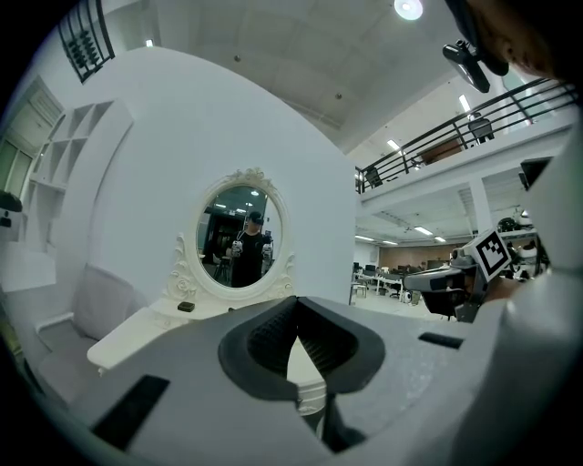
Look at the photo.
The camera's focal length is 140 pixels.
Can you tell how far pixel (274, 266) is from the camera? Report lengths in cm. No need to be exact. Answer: 73
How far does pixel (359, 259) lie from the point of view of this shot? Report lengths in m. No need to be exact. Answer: 5.54
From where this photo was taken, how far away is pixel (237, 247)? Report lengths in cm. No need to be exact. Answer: 69
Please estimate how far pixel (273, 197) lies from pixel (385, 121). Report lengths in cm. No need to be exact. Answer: 451
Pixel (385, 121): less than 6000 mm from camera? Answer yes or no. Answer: Yes
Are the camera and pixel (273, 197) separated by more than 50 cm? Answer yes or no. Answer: Yes
